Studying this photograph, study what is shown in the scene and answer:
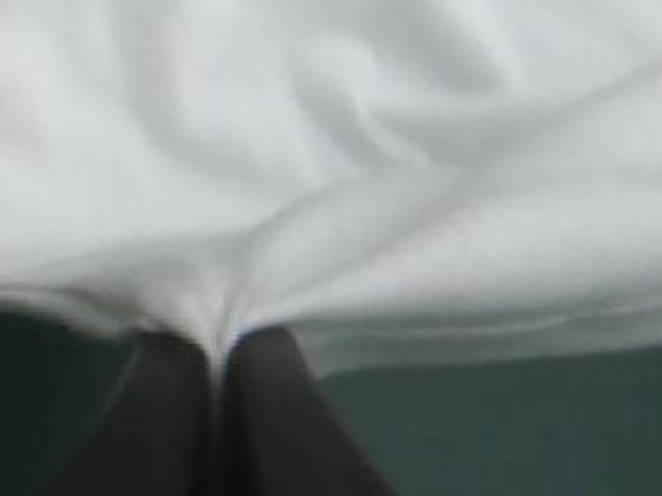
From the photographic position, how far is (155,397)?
0.10 meters

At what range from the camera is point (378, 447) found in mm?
299

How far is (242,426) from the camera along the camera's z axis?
0.10 m

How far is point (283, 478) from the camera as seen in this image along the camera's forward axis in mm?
89

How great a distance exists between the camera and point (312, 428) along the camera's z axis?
9.7 cm
